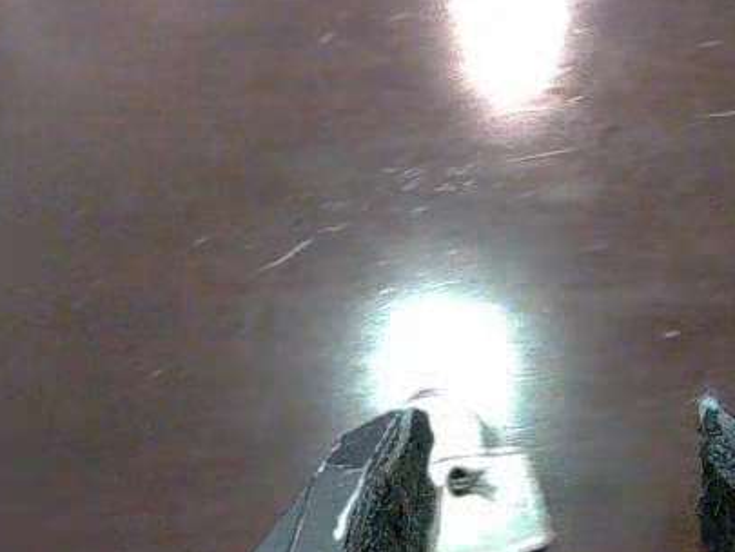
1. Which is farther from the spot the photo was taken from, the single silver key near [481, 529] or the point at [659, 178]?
The point at [659, 178] is the more distant one.
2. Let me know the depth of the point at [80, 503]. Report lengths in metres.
I'd estimate 0.130 metres.
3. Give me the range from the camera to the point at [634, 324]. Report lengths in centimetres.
Approximately 13.1 centimetres.
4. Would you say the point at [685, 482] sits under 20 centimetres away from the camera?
Yes
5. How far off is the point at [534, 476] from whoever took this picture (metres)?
Roughly 0.115 metres.
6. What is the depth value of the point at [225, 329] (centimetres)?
It's roughly 14.9 centimetres from the lens.
